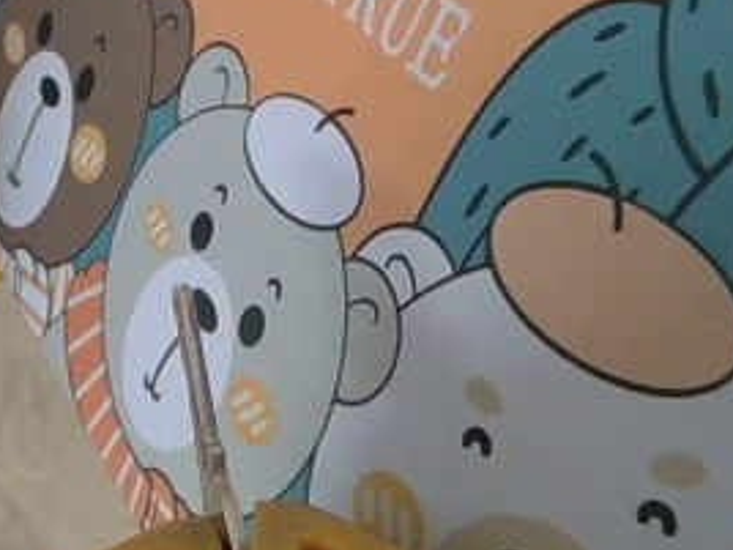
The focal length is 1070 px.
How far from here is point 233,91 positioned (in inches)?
4.37

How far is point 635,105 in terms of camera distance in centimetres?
7.6

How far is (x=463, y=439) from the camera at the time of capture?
0.09 metres

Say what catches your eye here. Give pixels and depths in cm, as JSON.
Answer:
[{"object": "thin silvery key", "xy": [195, 389], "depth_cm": 10.8}]

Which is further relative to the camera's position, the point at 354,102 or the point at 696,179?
the point at 354,102

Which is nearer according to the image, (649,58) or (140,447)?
(649,58)

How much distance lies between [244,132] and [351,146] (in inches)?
0.66

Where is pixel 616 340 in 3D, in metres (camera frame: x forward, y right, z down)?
(0.077, 0.017, 0.004)

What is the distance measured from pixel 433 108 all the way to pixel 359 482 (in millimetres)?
33

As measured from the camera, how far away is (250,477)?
10.8 cm

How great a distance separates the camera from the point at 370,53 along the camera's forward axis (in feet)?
0.31

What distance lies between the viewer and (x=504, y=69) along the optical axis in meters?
0.08

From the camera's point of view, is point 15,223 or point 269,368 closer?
point 269,368

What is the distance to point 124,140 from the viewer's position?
12.7cm

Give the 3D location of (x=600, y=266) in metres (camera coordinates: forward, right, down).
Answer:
(0.078, 0.016, -0.001)

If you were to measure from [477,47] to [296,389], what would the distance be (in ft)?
0.12

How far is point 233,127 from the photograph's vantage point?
111 millimetres
